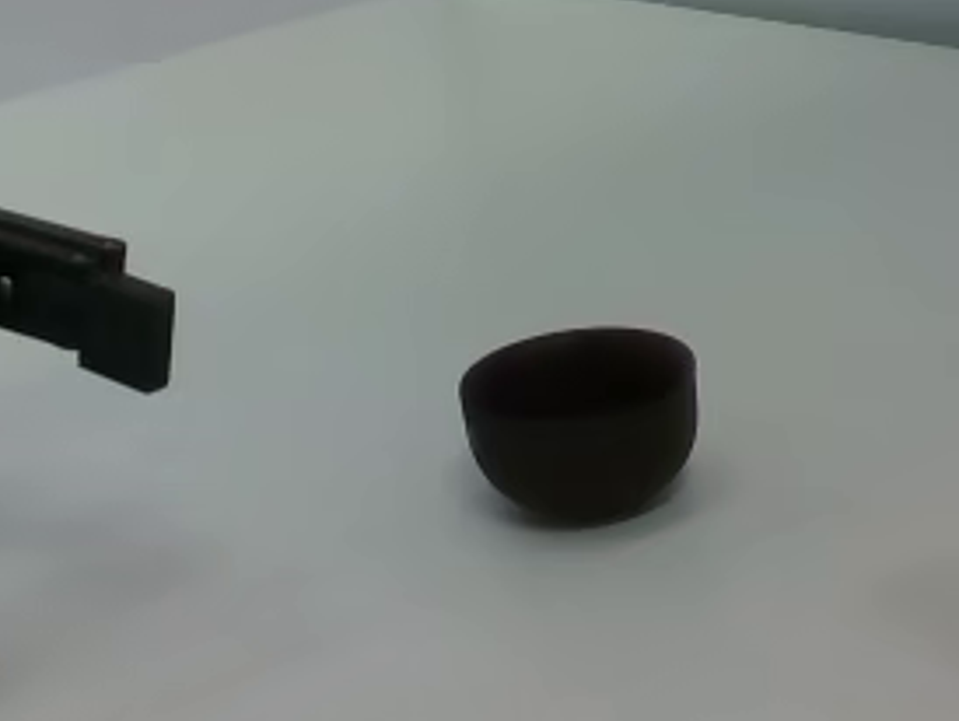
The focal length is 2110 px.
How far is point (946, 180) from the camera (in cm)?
63.3
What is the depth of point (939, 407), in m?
0.479
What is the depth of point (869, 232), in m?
0.599
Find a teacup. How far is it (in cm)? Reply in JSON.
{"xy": [579, 414], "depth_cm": 47.1}
